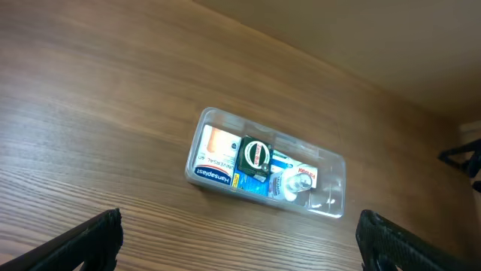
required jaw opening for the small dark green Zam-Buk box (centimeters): 6.7
